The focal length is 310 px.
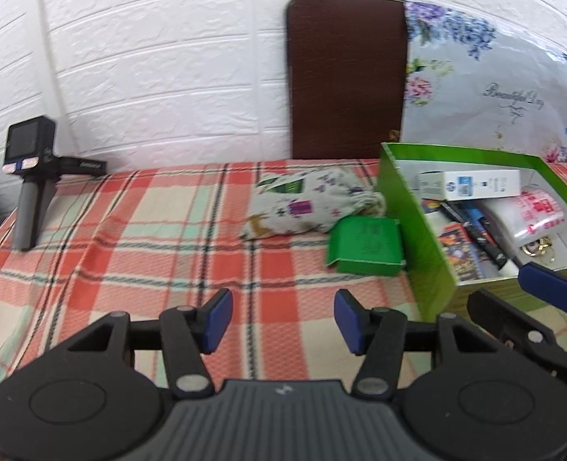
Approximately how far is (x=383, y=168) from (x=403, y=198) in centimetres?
6.8

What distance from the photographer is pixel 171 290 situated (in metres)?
0.26

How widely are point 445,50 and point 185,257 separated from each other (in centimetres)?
43.5

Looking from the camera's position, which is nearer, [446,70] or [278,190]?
[278,190]

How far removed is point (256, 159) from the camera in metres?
0.46

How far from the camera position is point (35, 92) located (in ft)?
1.09

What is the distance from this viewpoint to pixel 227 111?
1.344 feet

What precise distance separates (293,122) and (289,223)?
19.0 cm

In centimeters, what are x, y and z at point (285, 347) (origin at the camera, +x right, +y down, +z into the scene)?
(0.2, 8.9, 22.1)

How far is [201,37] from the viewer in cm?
33.4

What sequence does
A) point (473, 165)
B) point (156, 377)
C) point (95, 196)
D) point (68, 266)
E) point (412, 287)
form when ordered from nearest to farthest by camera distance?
point (156, 377) < point (412, 287) < point (68, 266) < point (473, 165) < point (95, 196)

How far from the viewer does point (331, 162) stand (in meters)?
0.43

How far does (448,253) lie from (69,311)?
1.175 feet

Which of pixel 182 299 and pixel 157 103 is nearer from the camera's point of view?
pixel 182 299

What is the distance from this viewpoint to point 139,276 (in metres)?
0.27

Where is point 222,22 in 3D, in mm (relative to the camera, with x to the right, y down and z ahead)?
(-79, -270, 324)

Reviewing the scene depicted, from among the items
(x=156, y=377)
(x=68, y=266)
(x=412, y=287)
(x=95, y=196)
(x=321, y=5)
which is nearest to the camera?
(x=156, y=377)

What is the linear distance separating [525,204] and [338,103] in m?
0.28

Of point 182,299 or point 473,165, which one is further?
point 473,165

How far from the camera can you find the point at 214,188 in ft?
1.26

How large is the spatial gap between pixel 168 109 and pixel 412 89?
0.35m

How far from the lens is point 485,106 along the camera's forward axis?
0.39m

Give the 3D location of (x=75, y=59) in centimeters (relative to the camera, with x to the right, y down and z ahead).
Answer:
(-30.7, -25.0, 31.8)
